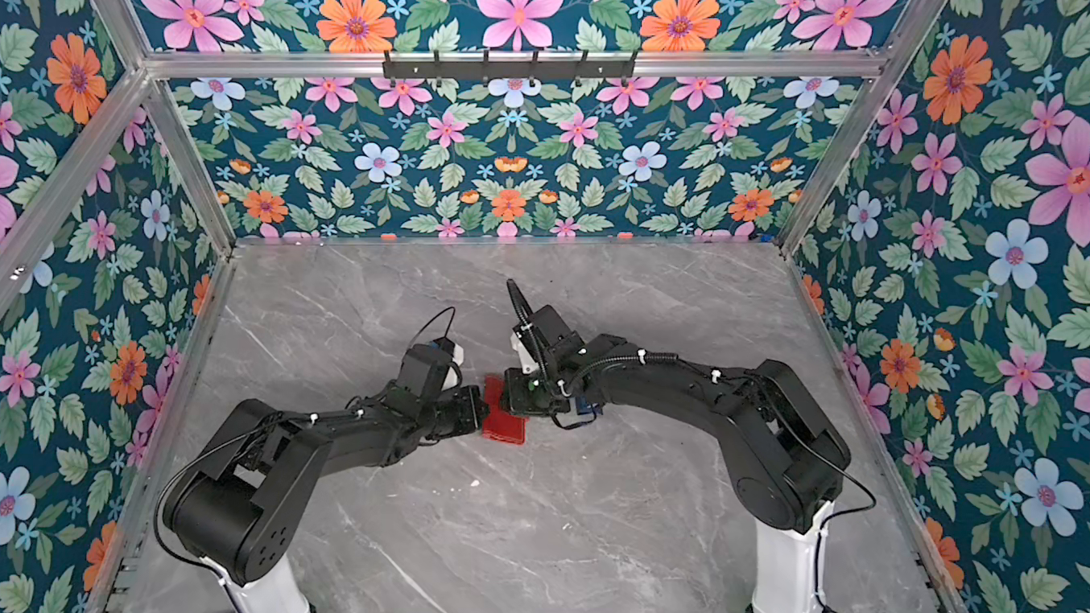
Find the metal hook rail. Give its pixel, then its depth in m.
(436, 69), 0.941 m
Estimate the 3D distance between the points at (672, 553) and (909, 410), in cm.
46.3
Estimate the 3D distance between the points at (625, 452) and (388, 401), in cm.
40.8
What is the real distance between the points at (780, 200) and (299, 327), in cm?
98.4
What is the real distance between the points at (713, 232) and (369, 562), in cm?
93.2
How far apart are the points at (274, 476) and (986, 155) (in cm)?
96.1
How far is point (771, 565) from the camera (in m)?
0.604
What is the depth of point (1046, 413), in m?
0.719
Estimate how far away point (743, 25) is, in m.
0.918
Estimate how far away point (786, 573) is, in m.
0.591
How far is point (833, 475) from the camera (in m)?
0.532
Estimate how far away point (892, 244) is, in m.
0.969
